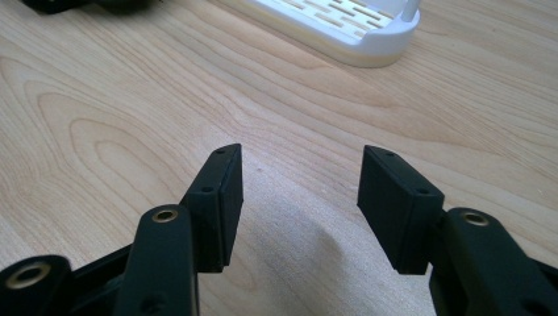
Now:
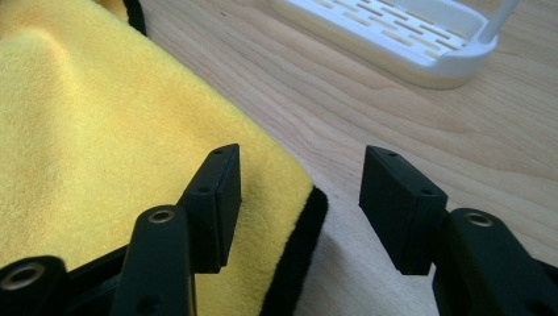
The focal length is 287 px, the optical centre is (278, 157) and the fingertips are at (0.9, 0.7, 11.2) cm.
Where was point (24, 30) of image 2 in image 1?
out of view
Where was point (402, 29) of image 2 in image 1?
[335, 11]
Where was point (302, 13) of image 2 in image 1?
out of view
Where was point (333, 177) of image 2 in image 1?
[258, 152]
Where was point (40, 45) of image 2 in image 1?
out of view
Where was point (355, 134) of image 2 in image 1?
[283, 112]
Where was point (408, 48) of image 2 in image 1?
[339, 29]
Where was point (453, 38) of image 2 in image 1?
[383, 19]
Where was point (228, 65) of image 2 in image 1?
[162, 50]
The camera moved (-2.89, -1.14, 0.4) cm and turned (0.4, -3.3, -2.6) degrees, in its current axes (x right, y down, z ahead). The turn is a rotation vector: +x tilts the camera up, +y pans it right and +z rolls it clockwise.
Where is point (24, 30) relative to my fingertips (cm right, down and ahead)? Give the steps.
In image 1: out of view, so can't triangulate
Depth: about 17.7 cm
Right of the camera: about -15.8 cm
Down from the camera: about -7.9 cm
From the fingertips = (right, down, depth) - fingertips = (-15.8, -7.9, 17.7) - (0.9, 0.7, 11.2) = (-16.7, -8.6, 6.5) cm
Would closing now pinch that exact spot? no
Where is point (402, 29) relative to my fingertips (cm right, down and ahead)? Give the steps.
In image 1: (335, 11)
Lens distortion: small
With the camera's turn undone = (335, 11) rotated by (-0.4, 3.3, 2.6) degrees = (359, 15)
Shift in x = 359 - 402 = -43 px
Pixels from centre = 359 - 278 = 81 px
Depth = (focal length * move right - pixels from centre * move ahead) / shift = (287 * (-2.89) - 81 * 0.4) / (-43) = (-829.43 - 32.4) / (-43) = -861.83 / (-43) = 20.0 cm
Right of the camera = (x - centre x) * depth / focal length = (402 - 278) * 20.0 / 287 = 8.6 cm
Down from the camera = (y - centre y) * depth / focal length = (29 - 157) * 20.0 / 287 = -8.9 cm
From the fingertips = (right, down, depth) - fingertips = (8.6, -8.9, 20.0) - (0.9, 0.7, 11.2) = (7.7, -9.6, 8.8) cm
Would closing now pinch that exact spot? no
